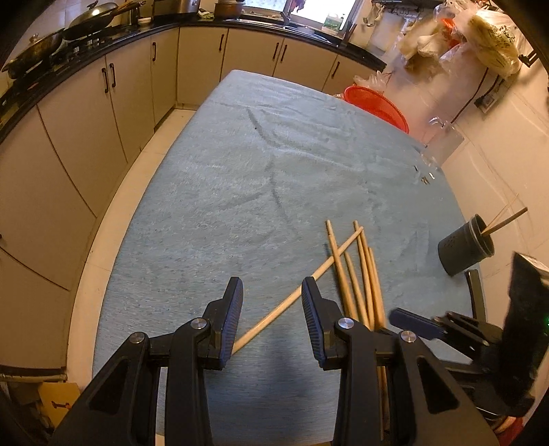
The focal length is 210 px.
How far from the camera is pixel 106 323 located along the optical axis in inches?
5.31

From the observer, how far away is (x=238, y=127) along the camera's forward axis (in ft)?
1.01

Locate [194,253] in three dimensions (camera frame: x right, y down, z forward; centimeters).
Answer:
(-7.6, 2.4, 19.5)

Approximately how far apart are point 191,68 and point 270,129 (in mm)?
1395

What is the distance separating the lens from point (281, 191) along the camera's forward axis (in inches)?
10.34

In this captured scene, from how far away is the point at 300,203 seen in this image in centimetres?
26.1

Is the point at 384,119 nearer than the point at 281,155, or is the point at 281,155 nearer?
the point at 281,155

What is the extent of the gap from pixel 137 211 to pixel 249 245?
0.431 ft

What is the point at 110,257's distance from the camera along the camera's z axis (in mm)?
778

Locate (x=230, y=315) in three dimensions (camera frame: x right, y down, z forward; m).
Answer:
(-0.019, 0.040, 0.092)

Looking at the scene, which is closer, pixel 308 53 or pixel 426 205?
pixel 426 205

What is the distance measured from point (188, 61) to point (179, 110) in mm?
433

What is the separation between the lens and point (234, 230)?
21.9 cm

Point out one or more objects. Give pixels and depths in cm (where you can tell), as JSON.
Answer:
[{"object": "blue cloth", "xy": [257, 172], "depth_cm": 26.9}, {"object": "slant", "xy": [290, 301], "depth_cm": 19.2}, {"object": "clear jug", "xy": [443, 141]}, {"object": "red basket", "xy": [377, 106], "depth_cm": 83.3}, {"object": "dark grey holder cup", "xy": [465, 247]}]

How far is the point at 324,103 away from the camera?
1.483 ft

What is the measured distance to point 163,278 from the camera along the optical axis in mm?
174

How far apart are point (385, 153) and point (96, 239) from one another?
48.19 inches

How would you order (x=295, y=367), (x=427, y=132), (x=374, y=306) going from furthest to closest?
1. (x=427, y=132)
2. (x=374, y=306)
3. (x=295, y=367)
